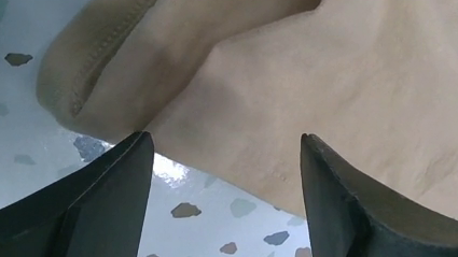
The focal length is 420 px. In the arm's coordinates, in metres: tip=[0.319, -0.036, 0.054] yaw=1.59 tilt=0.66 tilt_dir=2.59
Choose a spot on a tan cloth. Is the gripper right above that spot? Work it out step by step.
Tan cloth: at (292, 24)
Going straight down, the gripper lands at: (196, 109)
Error right in the image ≈ 0.037 m
Error up in the image ≈ 0.037 m
Image right, in the arm's axes = (cos(yaw), sin(yaw)) = (cos(1.59), sin(1.59)) = (-0.019, 1.000)
Image up, in the arm's axes = (-sin(yaw), cos(yaw)) = (-1.000, -0.019)
Move = error right × image right + error up × image up = 0.037 × (-0.019, 1.000) + 0.037 × (-1.000, -0.019) = (-0.038, 0.036) m
New position = tip + move = (0.319, -0.036) + (-0.038, 0.036) = (0.281, 0.000) m
Length of the move = √((-0.038)² + 0.036²) = 0.052 m
Lined up (within 0.02 m)? 0.052 ≥ 0.02, so no
